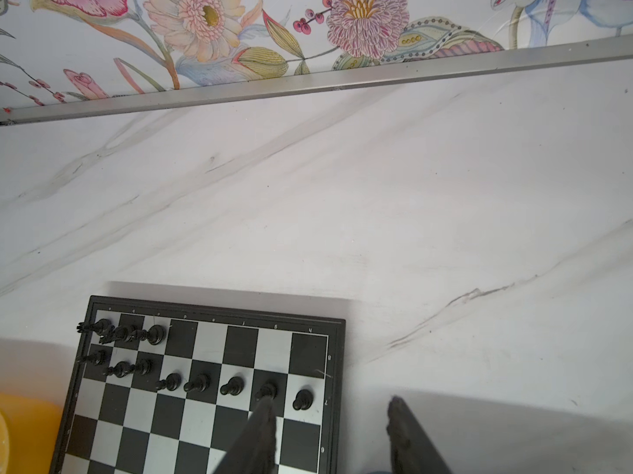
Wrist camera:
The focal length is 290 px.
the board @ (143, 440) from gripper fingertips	30.6cm
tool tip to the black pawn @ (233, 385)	21.2cm
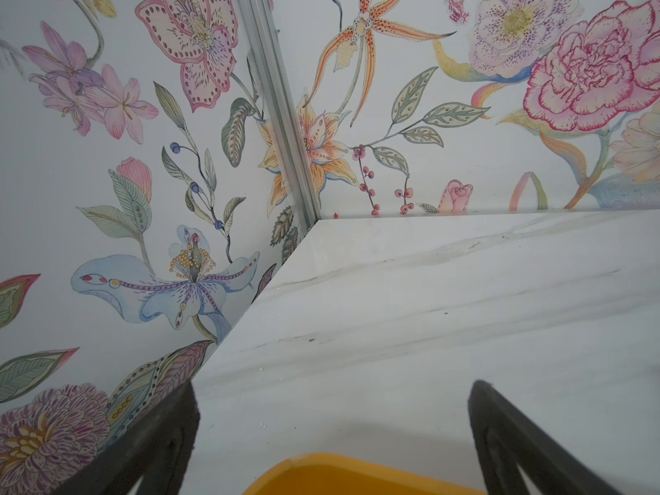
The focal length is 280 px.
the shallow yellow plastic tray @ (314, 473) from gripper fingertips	7.4cm
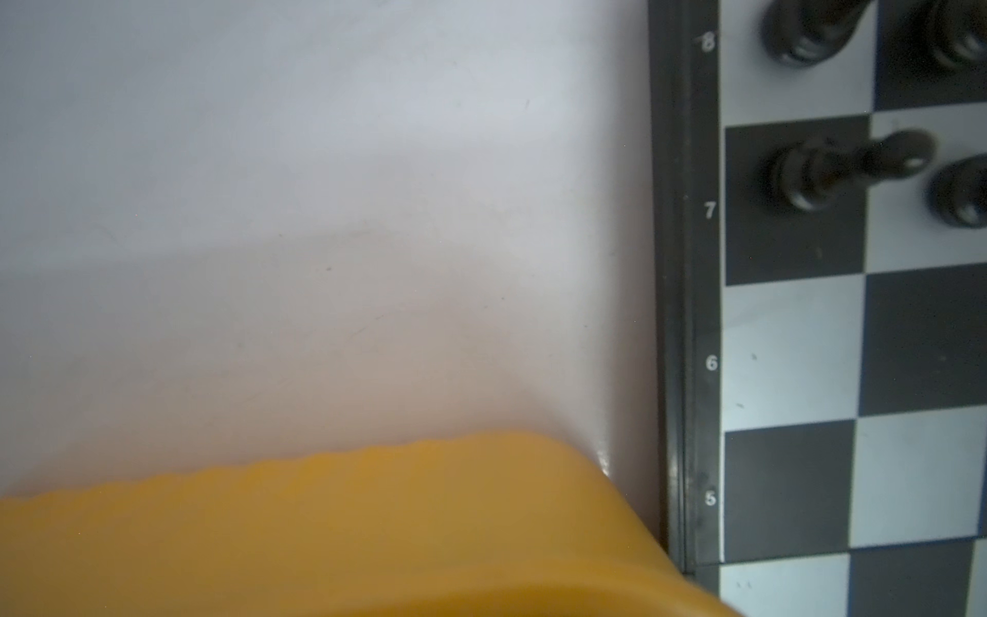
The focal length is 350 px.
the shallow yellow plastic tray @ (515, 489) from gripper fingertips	2.6cm
